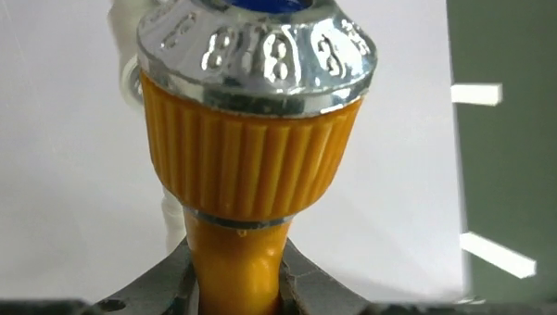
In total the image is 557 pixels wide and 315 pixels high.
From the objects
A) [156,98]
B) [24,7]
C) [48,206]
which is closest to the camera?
[156,98]

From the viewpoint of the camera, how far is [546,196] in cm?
134.5

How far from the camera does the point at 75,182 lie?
56.4cm

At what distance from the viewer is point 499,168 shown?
124.3 cm

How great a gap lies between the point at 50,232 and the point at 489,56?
114.5 centimetres

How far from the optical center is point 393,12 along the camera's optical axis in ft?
2.266

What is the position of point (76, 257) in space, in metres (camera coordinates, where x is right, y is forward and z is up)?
(-0.313, 0.583, -0.154)

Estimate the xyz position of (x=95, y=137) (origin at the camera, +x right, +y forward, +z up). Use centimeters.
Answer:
(-26.6, 56.3, 2.9)

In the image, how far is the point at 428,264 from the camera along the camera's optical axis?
2.743ft

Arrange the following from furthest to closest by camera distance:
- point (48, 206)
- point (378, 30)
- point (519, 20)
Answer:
point (519, 20)
point (378, 30)
point (48, 206)

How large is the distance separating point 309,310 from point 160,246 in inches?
23.85

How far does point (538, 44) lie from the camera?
1.211 metres

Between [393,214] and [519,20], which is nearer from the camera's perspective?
[393,214]

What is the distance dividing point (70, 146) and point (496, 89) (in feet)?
3.647

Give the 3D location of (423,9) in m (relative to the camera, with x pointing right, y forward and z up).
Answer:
(0.239, 0.709, 0.246)

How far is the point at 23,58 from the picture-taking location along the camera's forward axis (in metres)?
0.512

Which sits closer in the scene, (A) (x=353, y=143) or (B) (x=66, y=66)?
(B) (x=66, y=66)

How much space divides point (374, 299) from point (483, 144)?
25.15 inches

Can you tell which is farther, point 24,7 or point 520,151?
point 520,151

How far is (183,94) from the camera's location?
0.060 m

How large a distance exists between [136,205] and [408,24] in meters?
0.536

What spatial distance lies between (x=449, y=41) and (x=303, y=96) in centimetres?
76.3

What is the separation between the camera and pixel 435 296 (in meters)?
0.863
